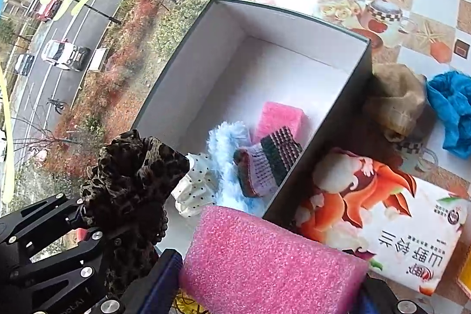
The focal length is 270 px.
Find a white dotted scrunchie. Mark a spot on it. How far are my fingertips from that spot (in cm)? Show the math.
Where the fingertips would meet: pixel (260, 257), depth ~ 12.9 cm
White dotted scrunchie: pixel (197, 186), depth ~ 30.5 cm
Ahead = object depth - fingertip depth = 30.5 - 12.9 = 17.6 cm
Right of the fingertips ~ -7.2 cm
Down from the fingertips ~ -3.3 cm
Straight-line distance = sqrt(ahead**2 + right**2 + down**2) = sqrt(17.6**2 + (-7.2)**2 + (-3.3)**2) = 19.3 cm
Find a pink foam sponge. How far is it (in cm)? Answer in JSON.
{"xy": [277, 277], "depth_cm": 8.8}
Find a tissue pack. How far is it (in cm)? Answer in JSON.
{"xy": [381, 221], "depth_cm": 20.7}
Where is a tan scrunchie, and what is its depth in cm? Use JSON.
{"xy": [399, 99], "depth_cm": 22.3}
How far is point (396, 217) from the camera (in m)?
0.202
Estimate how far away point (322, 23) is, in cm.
21.2
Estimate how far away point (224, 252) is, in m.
0.101
